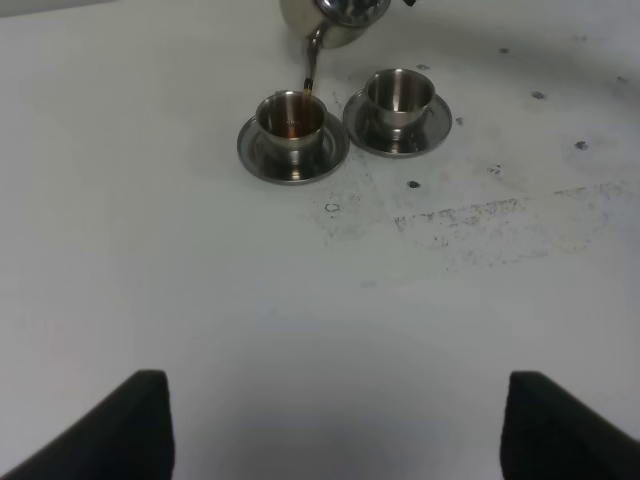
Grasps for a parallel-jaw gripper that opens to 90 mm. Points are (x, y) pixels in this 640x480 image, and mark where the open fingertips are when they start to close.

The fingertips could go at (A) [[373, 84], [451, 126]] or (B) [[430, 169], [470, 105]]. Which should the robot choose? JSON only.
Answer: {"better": "A", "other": "misses"}

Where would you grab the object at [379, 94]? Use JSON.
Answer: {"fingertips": [[346, 124], [449, 126]]}

